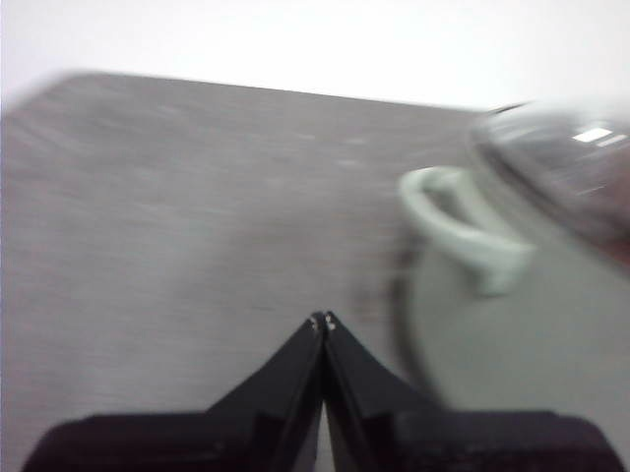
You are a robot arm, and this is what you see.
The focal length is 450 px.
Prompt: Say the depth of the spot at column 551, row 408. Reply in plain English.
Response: 264 mm or so.

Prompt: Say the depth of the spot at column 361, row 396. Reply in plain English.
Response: 83 mm or so.

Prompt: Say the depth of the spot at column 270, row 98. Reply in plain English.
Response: 683 mm or so.

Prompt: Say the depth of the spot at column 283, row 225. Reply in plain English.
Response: 393 mm or so.

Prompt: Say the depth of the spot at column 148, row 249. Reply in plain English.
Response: 336 mm or so.

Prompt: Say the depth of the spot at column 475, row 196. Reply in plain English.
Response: 208 mm or so.

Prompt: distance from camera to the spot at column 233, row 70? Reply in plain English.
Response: Its depth is about 706 mm.

